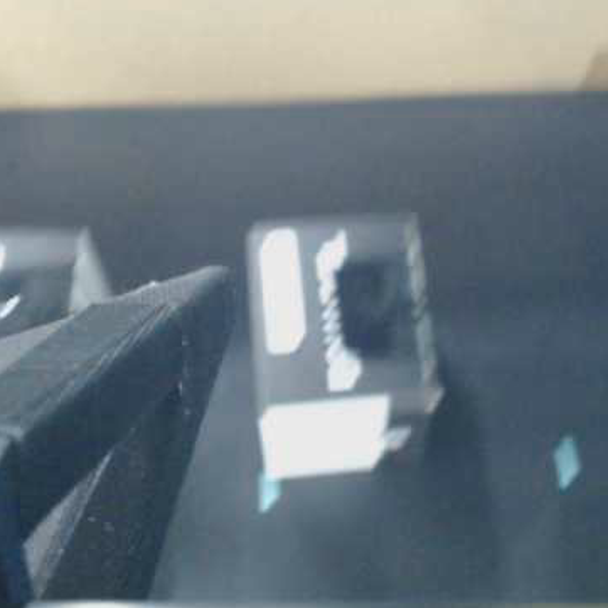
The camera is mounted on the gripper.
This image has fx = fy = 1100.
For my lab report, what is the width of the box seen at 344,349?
About 5.1 cm across.
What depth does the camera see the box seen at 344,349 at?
30.7 cm, roughly.
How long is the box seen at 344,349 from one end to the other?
It's about 8.0 cm long.
